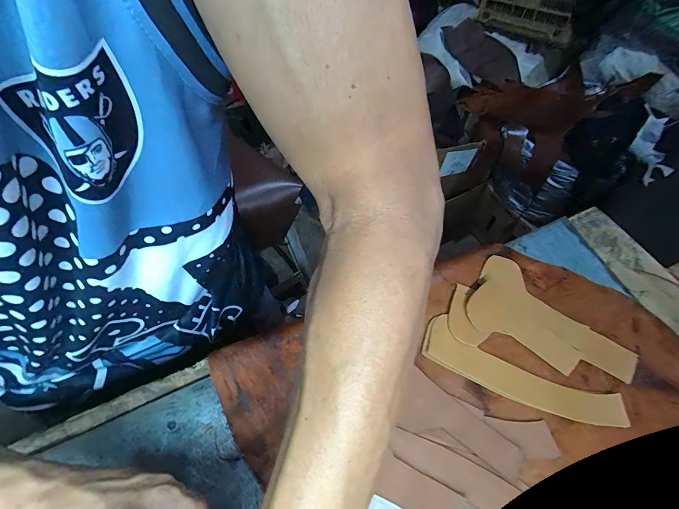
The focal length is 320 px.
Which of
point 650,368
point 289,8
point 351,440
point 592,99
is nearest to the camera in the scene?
point 289,8

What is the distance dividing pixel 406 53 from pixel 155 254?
0.699 feet

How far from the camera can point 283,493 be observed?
142 mm

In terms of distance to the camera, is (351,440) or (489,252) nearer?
(351,440)

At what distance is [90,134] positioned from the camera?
0.144 metres

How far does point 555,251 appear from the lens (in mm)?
436

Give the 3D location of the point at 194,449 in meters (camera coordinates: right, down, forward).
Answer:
(-0.138, 0.186, 0.307)

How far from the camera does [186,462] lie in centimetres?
30.2

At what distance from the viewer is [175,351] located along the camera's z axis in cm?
40.7

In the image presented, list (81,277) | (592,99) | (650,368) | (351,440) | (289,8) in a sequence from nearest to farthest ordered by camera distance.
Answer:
(289,8), (351,440), (81,277), (650,368), (592,99)

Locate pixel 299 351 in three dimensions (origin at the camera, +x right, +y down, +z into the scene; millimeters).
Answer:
(-44, 106, 353)

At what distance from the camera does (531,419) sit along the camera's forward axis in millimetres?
339

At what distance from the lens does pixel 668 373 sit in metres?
0.369

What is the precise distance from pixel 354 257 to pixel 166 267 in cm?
17.8

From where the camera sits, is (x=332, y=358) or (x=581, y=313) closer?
(x=332, y=358)

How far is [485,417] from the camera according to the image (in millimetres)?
331

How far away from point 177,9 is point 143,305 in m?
0.233

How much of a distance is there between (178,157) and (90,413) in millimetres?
289

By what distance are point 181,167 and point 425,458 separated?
1.078 ft

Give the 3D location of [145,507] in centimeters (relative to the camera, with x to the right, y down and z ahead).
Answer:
(-13.5, 17.6, 22.4)

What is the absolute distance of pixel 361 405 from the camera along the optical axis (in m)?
0.142

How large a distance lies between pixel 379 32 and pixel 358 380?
0.144m

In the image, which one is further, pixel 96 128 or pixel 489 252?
pixel 489 252
